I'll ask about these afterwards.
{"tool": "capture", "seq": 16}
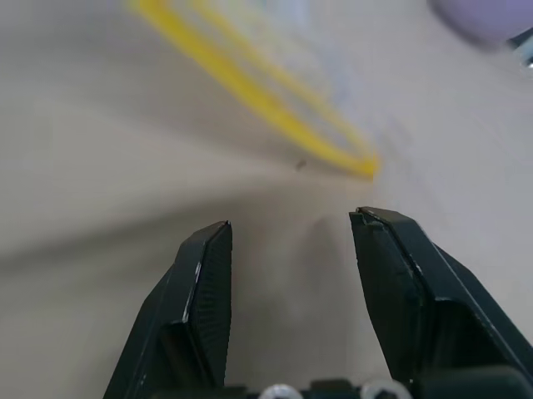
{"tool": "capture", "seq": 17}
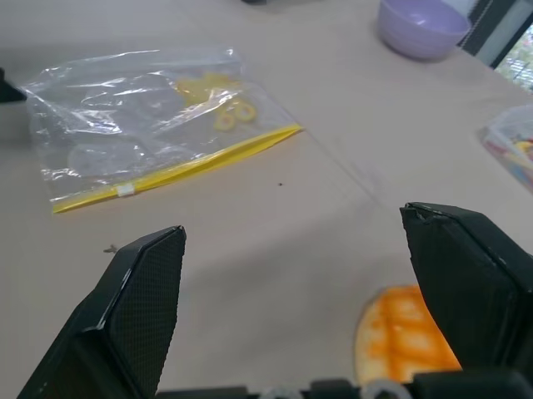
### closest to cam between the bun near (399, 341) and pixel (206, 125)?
bun near (399, 341)

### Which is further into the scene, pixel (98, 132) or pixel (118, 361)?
pixel (98, 132)

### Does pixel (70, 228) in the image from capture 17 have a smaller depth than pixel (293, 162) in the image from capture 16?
no

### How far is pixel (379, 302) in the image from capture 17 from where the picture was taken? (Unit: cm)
20.7

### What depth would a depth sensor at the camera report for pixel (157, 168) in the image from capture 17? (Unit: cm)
25.0

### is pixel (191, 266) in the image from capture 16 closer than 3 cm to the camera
no

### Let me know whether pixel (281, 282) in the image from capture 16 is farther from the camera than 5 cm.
yes

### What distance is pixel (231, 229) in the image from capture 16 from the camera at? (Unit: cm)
10.2

